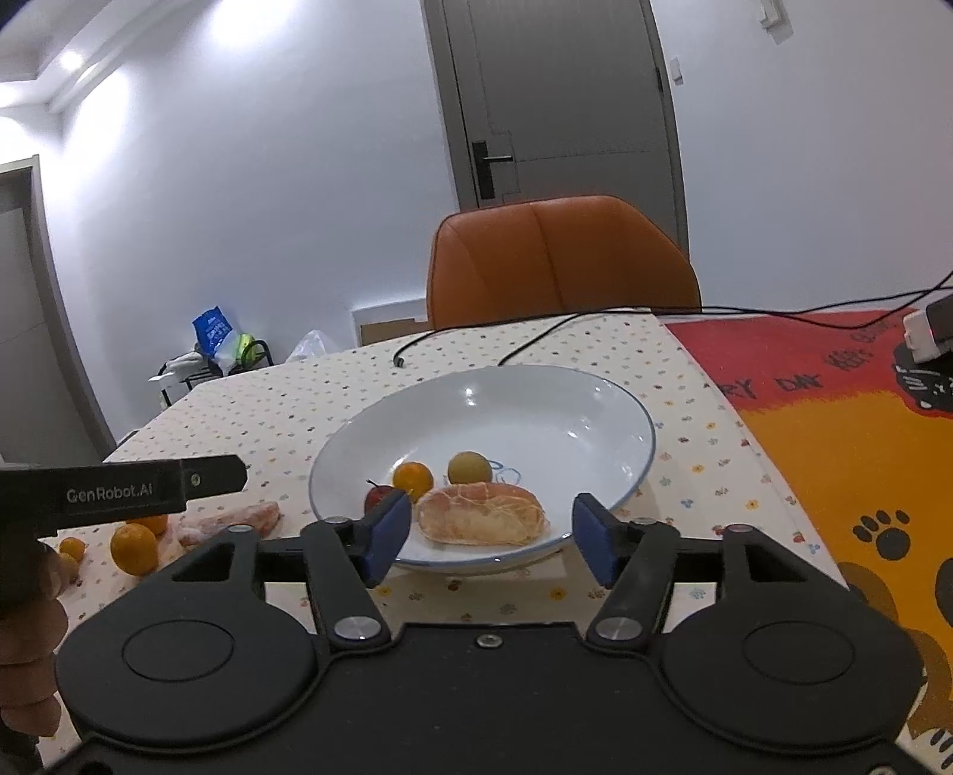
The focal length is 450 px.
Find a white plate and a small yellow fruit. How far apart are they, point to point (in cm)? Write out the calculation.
White plate: at (560, 434), depth ≈ 30.4 cm
Small yellow fruit: at (468, 467), depth ≈ 25.7 cm
Gap across the image ≈ 6.3 cm
Depth gap = 30.4 - 25.7 = 4.7 cm
Straight-line distance = √(gap across the image² + depth gap²) = √(6.3² + 4.7²) = 7.9 cm
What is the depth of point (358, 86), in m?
1.397
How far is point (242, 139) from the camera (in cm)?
148.6
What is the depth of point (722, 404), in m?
0.307
